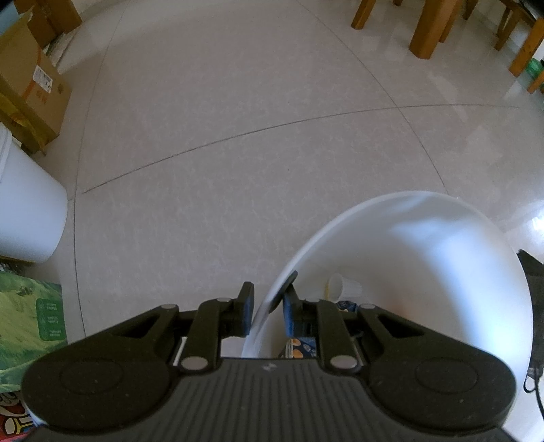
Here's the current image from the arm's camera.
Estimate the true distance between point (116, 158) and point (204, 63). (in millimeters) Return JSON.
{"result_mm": 291}
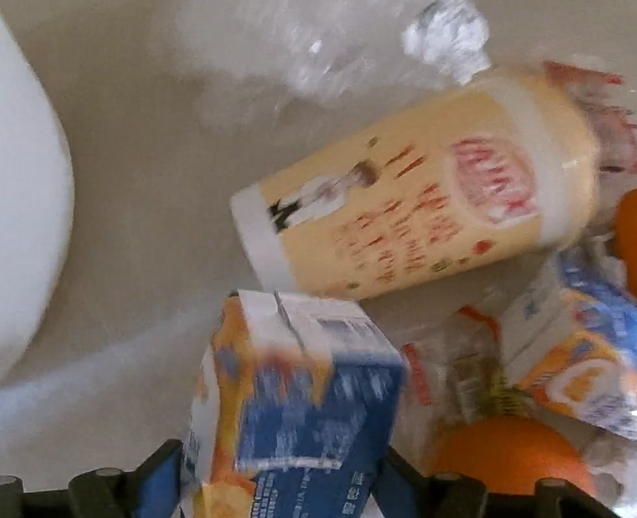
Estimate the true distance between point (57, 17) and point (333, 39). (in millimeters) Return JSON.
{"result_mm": 190}
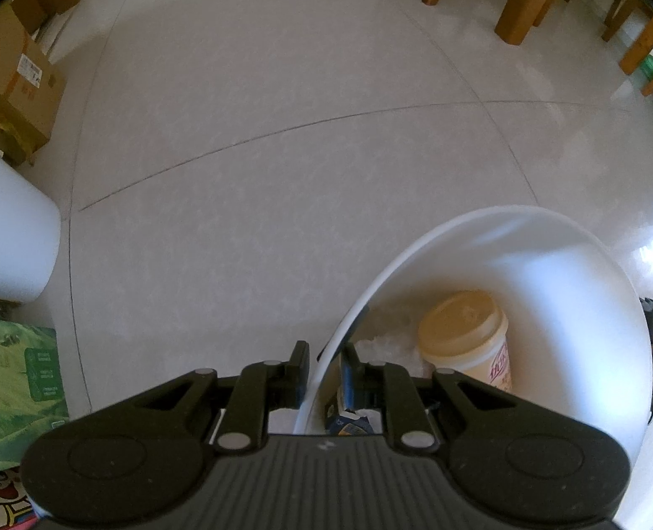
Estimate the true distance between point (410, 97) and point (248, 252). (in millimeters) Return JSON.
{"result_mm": 334}
